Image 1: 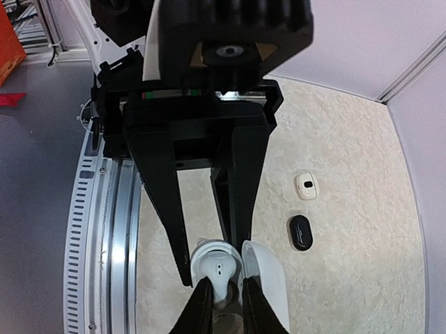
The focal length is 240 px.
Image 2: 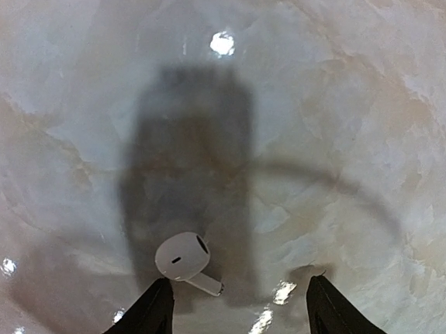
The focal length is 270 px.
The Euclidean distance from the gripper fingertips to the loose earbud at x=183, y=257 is 0.03 metres.
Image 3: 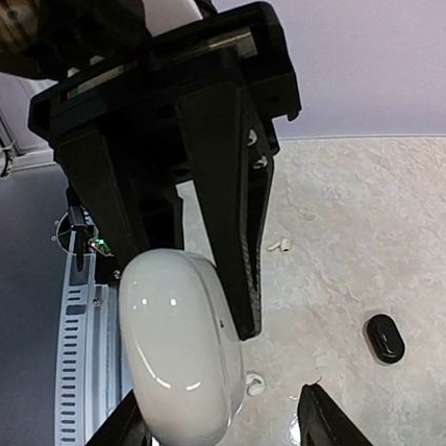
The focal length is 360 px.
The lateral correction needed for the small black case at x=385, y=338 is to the right.
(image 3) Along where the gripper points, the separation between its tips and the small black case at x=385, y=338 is 0.23 metres.
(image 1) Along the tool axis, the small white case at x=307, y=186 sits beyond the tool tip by 0.33 metres.
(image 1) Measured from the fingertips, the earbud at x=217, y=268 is 0.01 metres away.
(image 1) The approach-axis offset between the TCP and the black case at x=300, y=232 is 0.25 metres.
